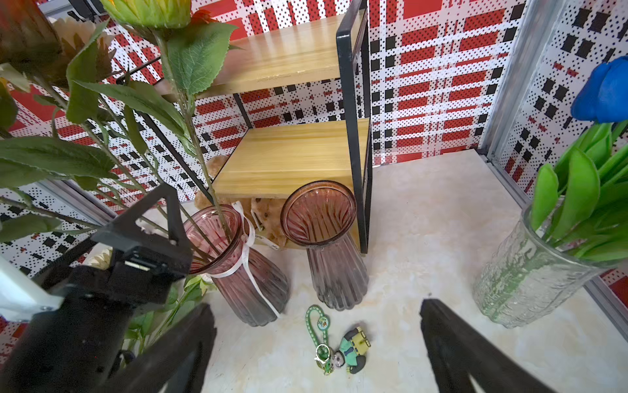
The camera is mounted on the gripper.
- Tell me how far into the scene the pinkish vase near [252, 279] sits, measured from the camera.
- 0.324 meters
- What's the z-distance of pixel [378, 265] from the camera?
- 0.432 meters
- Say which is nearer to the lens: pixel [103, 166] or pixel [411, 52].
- pixel [103, 166]
